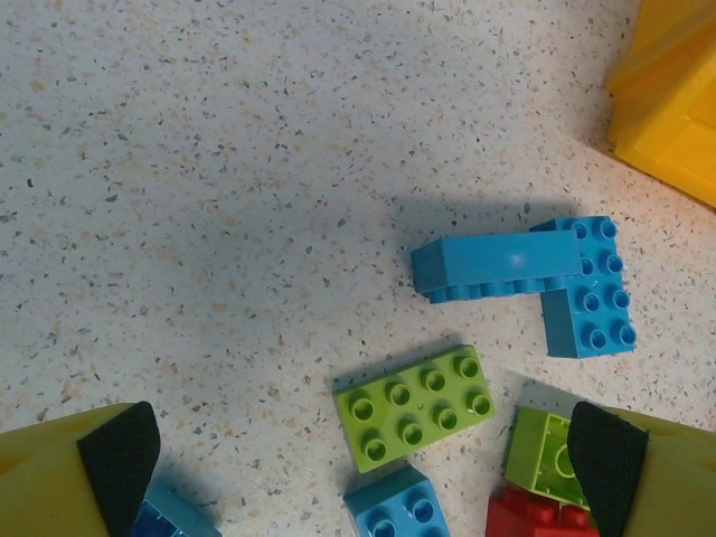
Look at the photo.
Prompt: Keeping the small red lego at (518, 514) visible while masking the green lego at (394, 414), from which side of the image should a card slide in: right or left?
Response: left

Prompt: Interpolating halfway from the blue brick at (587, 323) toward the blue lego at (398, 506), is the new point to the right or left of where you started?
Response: left

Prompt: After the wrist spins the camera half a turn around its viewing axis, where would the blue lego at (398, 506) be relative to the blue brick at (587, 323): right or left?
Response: right

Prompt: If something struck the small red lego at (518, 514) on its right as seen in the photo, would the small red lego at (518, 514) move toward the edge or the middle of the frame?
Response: the middle

